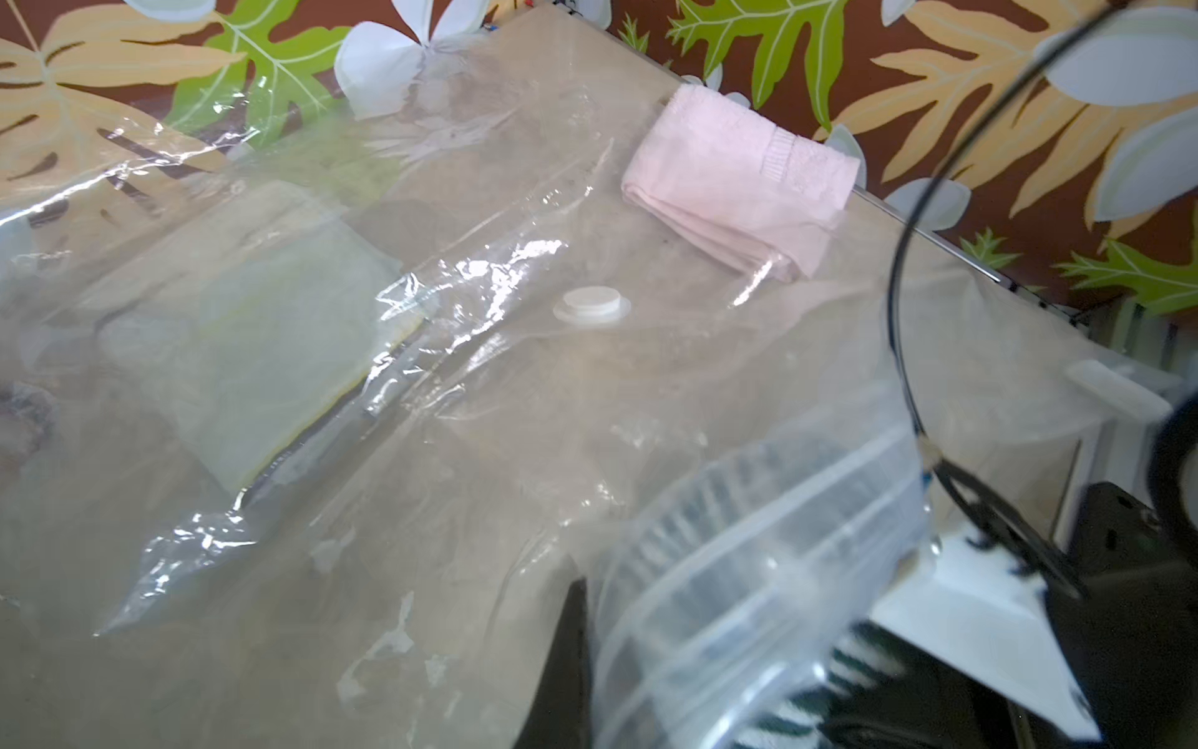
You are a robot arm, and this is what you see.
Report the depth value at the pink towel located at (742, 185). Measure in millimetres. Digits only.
392
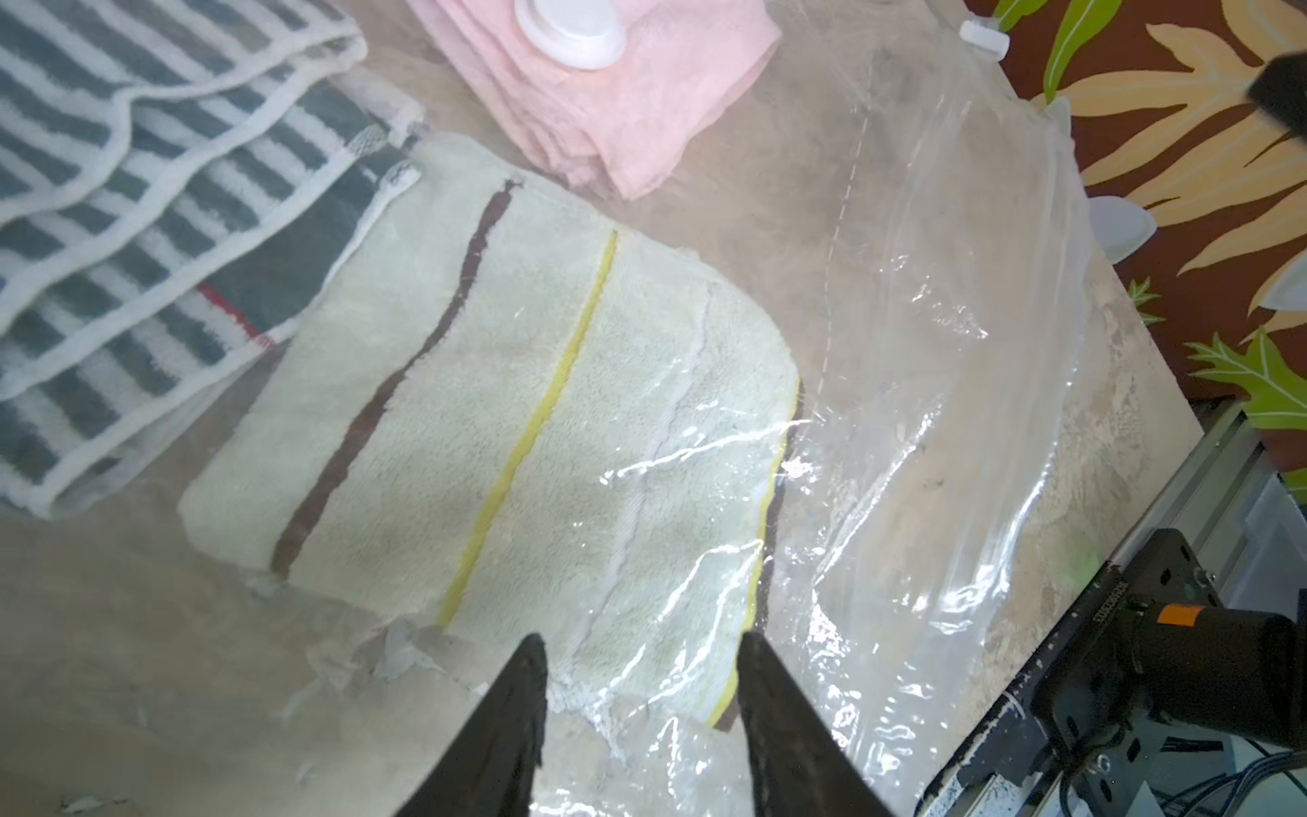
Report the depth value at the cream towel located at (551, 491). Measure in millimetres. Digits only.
164
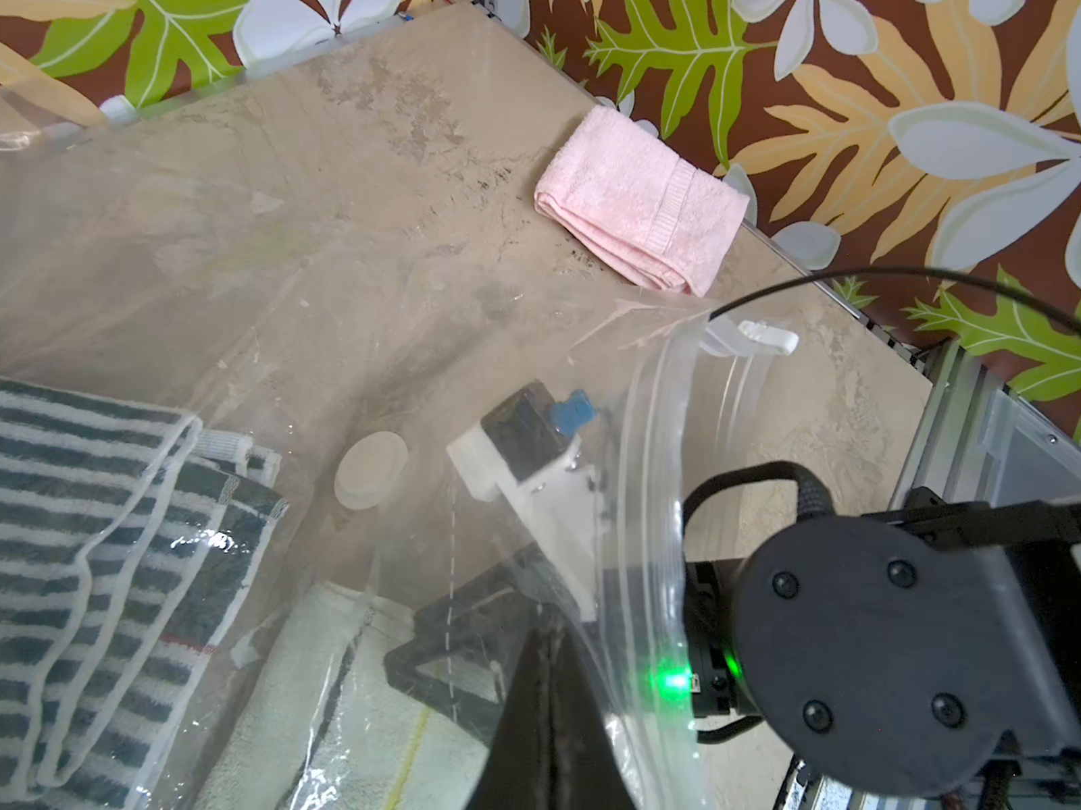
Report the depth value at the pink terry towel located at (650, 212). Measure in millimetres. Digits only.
455
